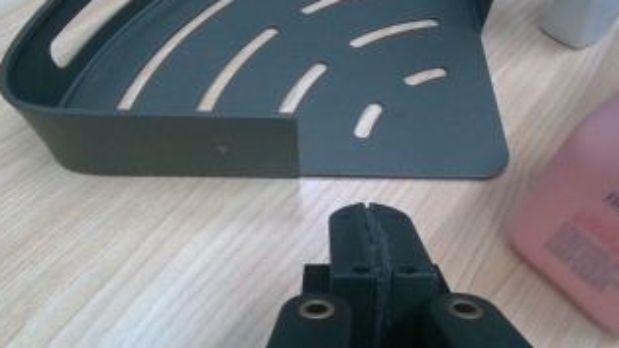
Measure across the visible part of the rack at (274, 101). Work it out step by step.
True size ≈ 22.6 cm
Edge pixels: (0, 86), (492, 86)
Size in the image = 492 - 0 = 492 px
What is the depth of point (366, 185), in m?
0.198
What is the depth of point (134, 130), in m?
0.171
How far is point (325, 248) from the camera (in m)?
0.182
